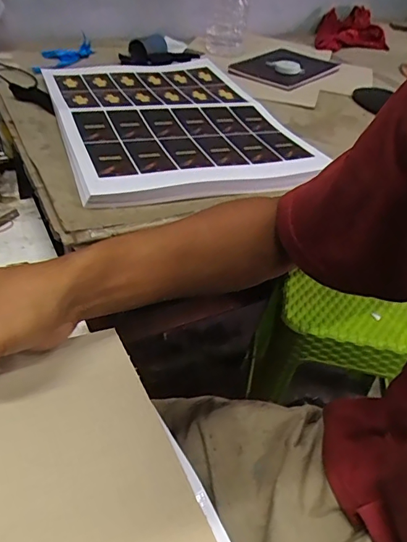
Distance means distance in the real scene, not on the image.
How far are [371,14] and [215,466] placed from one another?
129.7cm

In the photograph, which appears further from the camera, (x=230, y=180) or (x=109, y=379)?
(x=230, y=180)

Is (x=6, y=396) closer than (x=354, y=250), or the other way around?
(x=6, y=396)

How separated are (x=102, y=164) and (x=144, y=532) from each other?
0.424m

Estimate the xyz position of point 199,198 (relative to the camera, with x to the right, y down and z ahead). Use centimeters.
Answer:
(-0.4, -8.8, 54.9)

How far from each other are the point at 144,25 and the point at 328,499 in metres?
0.954

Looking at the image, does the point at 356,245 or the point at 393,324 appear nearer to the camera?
the point at 356,245

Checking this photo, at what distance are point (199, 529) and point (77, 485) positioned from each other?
0.078 m

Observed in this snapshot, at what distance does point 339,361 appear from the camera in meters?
0.835

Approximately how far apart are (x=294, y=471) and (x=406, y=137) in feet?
1.110

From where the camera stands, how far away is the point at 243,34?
3.398 ft

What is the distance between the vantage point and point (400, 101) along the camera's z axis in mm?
323

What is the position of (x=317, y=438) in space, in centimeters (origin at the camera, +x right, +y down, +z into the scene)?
(13.0, 19.1, 50.9)

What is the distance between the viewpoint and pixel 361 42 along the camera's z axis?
3.886ft

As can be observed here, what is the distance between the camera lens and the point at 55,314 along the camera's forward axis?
30.1 centimetres

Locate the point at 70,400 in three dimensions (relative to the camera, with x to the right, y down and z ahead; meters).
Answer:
(-0.092, 0.089, 0.313)

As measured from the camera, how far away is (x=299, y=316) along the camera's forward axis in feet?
2.769

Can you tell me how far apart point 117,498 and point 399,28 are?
1487 millimetres

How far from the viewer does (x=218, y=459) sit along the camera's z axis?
0.494m

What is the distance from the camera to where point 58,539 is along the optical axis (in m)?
0.248

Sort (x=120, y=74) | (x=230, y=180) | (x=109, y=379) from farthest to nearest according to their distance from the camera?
(x=120, y=74) → (x=230, y=180) → (x=109, y=379)

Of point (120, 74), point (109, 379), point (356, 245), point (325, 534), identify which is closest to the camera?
point (109, 379)

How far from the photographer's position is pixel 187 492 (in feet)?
0.928
